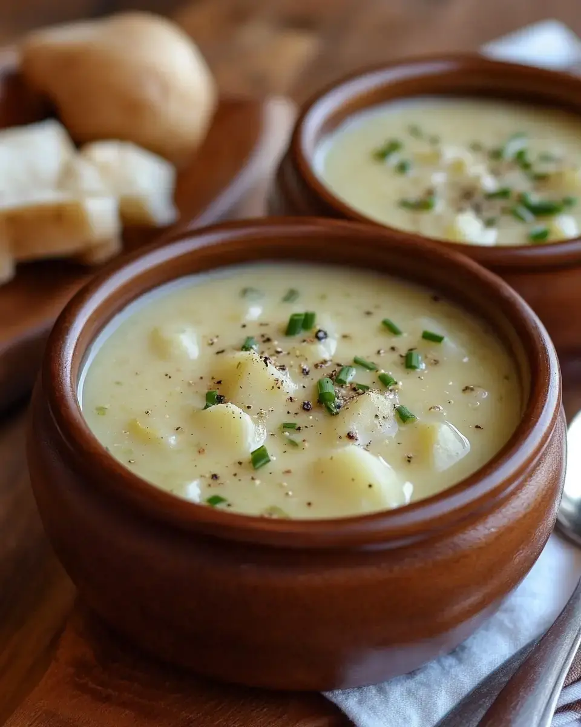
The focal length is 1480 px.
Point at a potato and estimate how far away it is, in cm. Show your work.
Location: (124, 81)
Opposite edges: (22, 46), (213, 110)
Apparent span = √((213 - 22)² + (110 - 46)²) = 201 px
True span ≈ 8.6 cm
Distance = focal length × true span / apparent span = 1480 × 8.6 / 201 = 63.3 cm
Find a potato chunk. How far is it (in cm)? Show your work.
Location: (358, 482)
Opposite edges: (313, 471), (410, 494)
Apparent span = √((410 - 313)² + (494 - 471)²) = 100 px
True span ≈ 2.7 cm
Distance = focal length × true span / apparent span = 1480 × 2.7 / 100 = 40.0 cm
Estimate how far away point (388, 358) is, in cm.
46.2
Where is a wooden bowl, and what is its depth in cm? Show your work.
Location: (296, 563)
Opposite edges: (35, 491), (558, 501)
Apparent span = √((558 - 35)² + (501 - 491)²) = 523 px
True span ≈ 14.0 cm
Distance = focal length × true span / apparent span = 1480 × 14.0 / 523 = 39.6 cm
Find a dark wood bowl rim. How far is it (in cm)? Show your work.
Location: (293, 530)
Opposite edges: (42, 377), (554, 421)
Apparent span = √((554 - 42)² + (421 - 377)²) = 514 px
True span ≈ 14.1 cm
Distance = focal length × true span / apparent span = 1480 × 14.1 / 514 = 40.6 cm
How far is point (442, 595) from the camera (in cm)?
39.1
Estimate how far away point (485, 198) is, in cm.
55.4
